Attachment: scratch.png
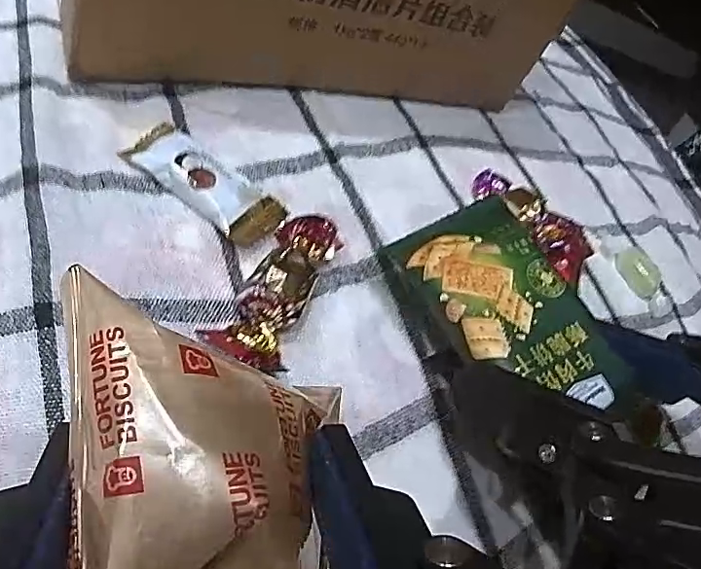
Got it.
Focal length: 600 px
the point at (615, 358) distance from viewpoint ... 17.3 cm
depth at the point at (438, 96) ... 29.6 cm
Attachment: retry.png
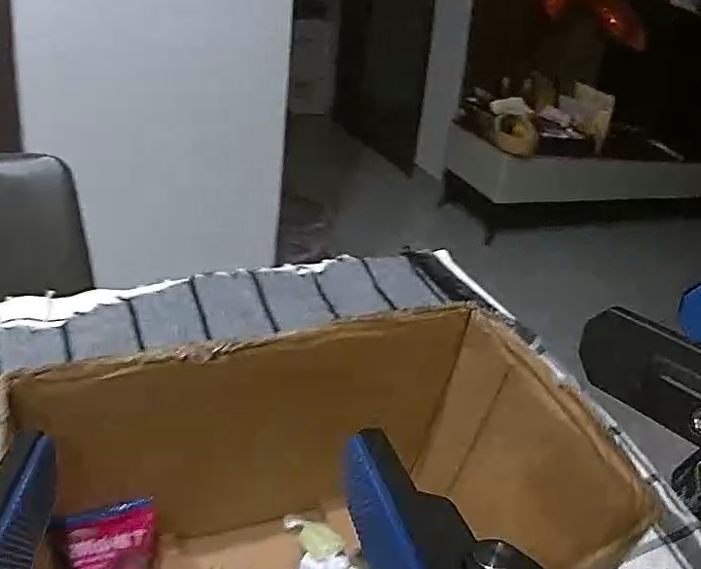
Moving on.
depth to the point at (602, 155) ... 249.0 cm
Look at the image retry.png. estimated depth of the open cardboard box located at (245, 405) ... 26.9 cm
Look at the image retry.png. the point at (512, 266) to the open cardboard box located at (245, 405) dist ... 214.5 cm
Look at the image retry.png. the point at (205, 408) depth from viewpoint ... 26.0 cm
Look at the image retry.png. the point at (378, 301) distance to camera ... 58.1 cm
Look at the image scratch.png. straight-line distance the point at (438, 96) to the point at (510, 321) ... 16.2 cm
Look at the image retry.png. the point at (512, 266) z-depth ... 229.7 cm
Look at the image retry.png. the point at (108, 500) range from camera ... 26.7 cm
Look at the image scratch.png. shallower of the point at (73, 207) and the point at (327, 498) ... the point at (327, 498)
